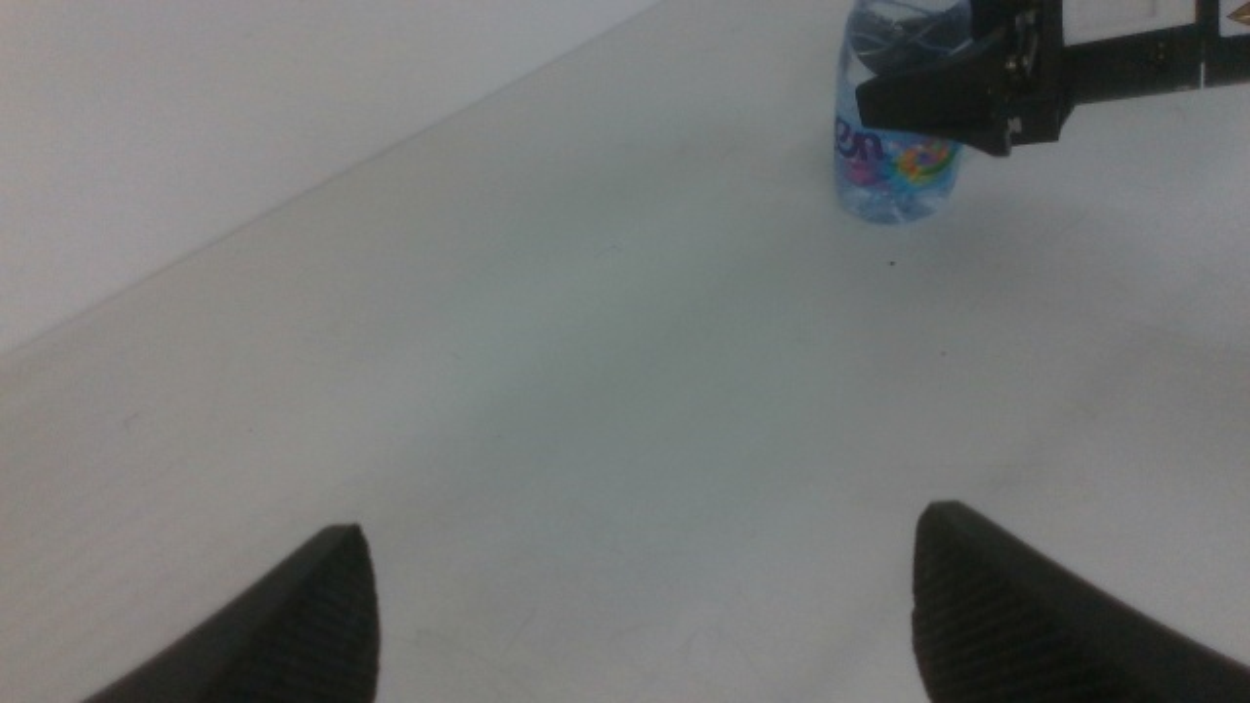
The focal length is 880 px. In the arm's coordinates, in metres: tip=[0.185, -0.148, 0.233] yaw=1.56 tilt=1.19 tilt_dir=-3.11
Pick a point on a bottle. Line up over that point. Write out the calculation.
Bottle: pixel (899, 159)
Where the gripper would land: below the image
Offset right in the image ≈ 0.120 m
Offset up in the image ≈ 0.322 m
Image right, in the arm's axes = (cos(yaw), sin(yaw)) = (cos(1.56), sin(1.56)) = (0.011, 1.000)
Image up, in the arm's axes = (-sin(yaw), cos(yaw)) = (-1.000, 0.011)
Move = offset right · image right + offset up · image up = 0.120 · (0.011, 1.000) + 0.322 · (-1.000, 0.011) = (-0.321, 0.124) m
Target = tip + move = (0.185, -0.148) + (-0.321, 0.124) = (-0.136, -0.024) m
Distance to move = √((-0.321)² + 0.124²) = 0.344 m
Lined up before the move (within 0.02 m)? 0.344 ≥ 0.02, so no
